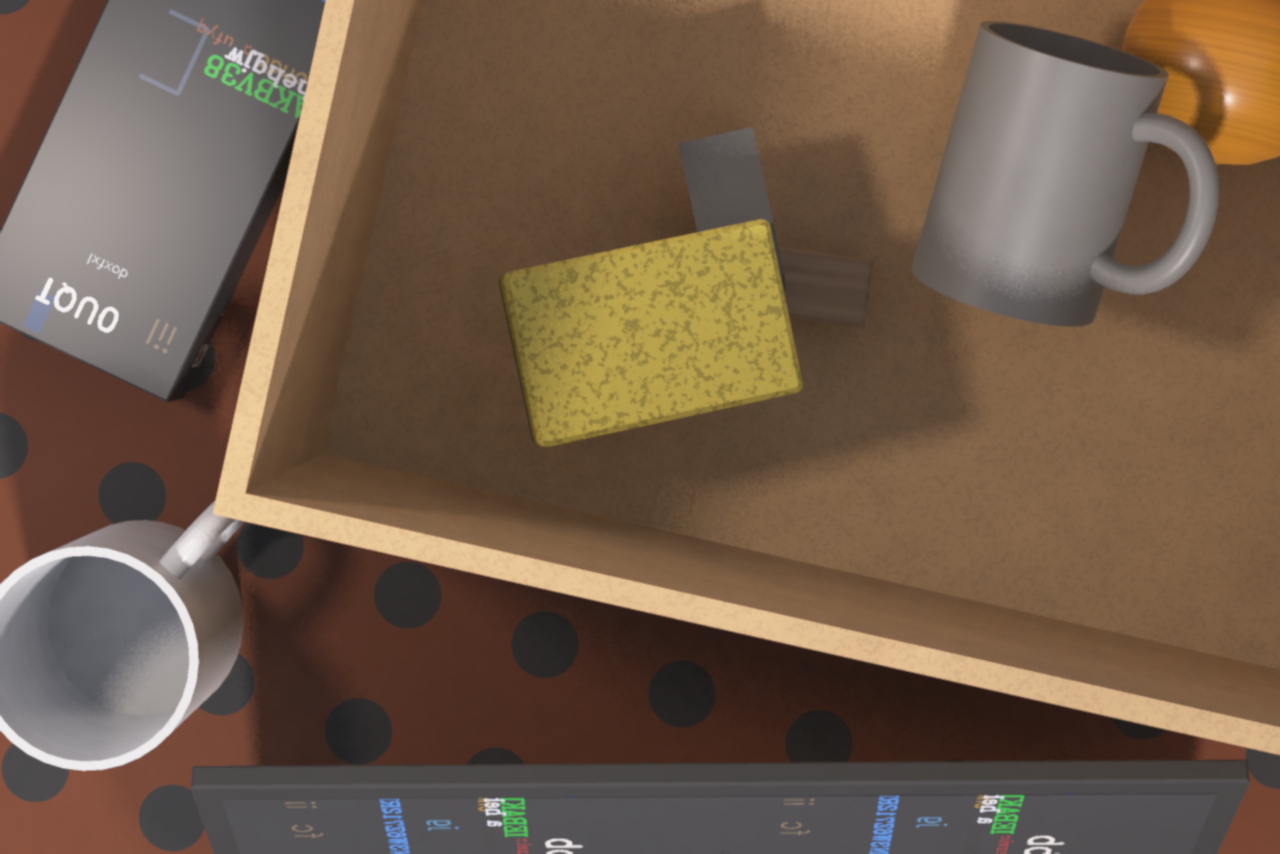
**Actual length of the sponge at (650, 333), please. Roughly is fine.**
Somewhere around 10 cm.

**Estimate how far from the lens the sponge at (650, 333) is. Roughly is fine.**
The depth is 100 cm.

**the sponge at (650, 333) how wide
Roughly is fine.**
I'd estimate 6 cm.

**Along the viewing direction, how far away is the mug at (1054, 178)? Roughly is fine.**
It's 100 cm away.

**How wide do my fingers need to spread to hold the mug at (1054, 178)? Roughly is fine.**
Around 10 cm across.

